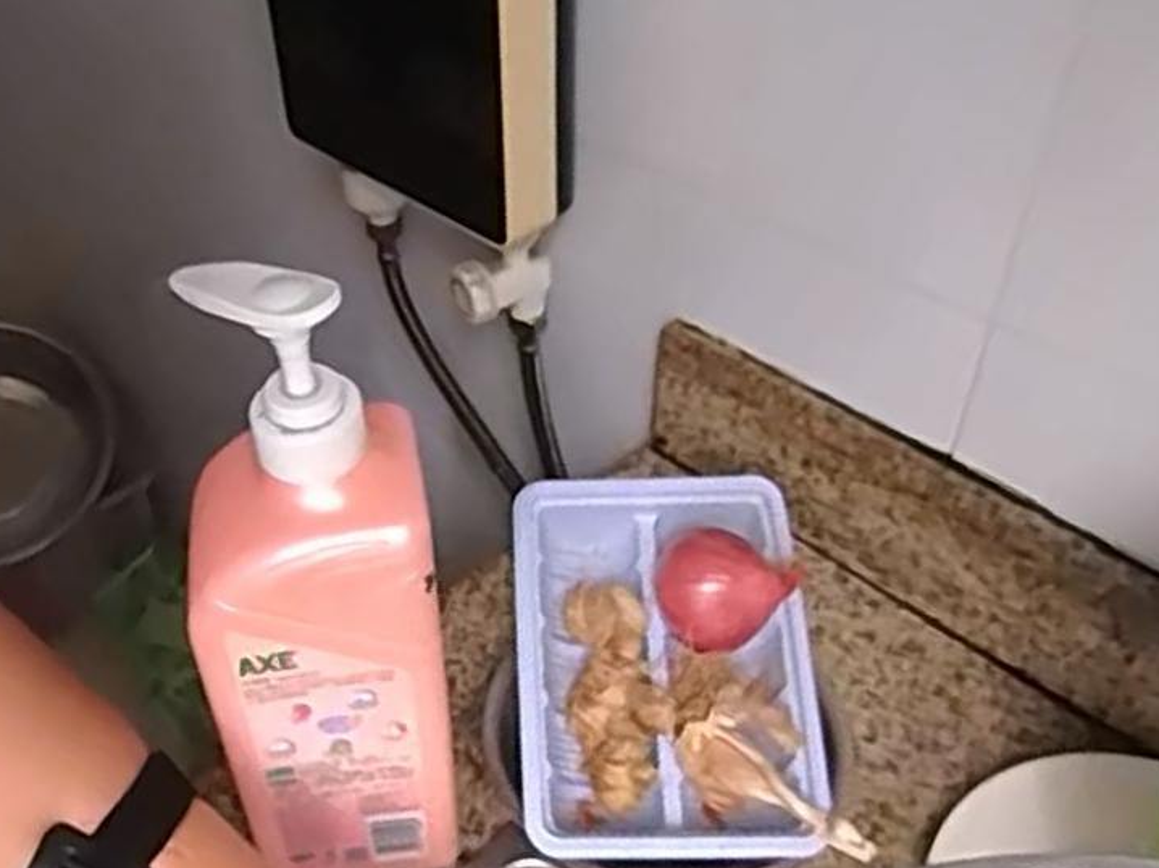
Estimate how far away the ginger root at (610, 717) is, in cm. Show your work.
Opposite edges: (596, 580), (631, 813)
Physical size ≈ 9.9 cm
Apparent size = √((631 − 596)² + (813 − 580)²) = 236 px
Focal length ≈ 1220 px
Distance = focal length × physical size ÷ apparent size = 1220 × 9.9 ÷ 236 = 51.2 cm
